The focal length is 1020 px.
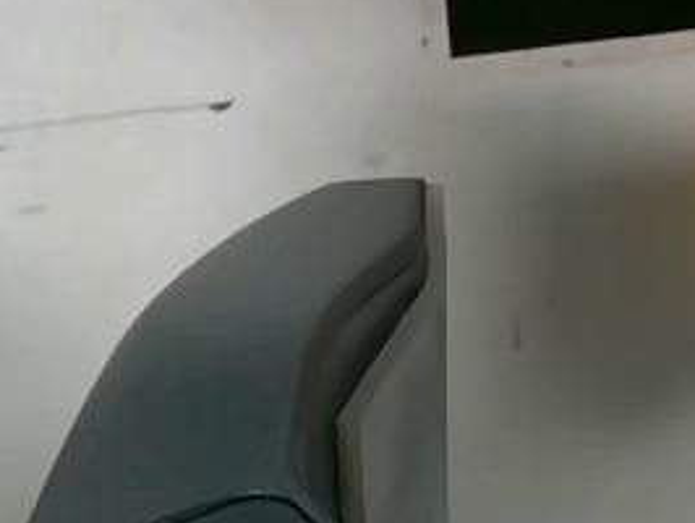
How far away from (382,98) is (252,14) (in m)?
0.034

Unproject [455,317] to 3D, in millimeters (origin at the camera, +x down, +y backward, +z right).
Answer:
(15, -265, 29)

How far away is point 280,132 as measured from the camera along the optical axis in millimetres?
238

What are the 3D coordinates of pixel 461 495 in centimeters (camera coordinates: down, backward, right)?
(6.9, -29.7, 3.4)

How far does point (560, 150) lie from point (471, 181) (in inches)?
0.88

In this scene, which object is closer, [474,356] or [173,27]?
[173,27]

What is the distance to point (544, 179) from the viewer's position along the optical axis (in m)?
0.245

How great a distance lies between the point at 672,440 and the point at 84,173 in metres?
0.177

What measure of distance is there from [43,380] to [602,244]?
15.0 centimetres

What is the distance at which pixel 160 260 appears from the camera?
0.838ft

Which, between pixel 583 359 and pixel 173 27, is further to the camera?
pixel 583 359

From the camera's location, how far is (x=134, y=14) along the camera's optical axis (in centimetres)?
22.4

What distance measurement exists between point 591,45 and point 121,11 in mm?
103

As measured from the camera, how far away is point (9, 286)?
0.258 metres

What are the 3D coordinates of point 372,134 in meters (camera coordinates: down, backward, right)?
(-0.029, -0.239, 0.006)

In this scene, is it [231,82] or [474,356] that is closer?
[231,82]

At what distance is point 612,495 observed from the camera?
0.980 feet

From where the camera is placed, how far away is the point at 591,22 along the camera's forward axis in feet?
0.739

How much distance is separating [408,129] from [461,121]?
12 mm

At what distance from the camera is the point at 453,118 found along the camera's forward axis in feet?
0.777

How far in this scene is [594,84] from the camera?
233mm
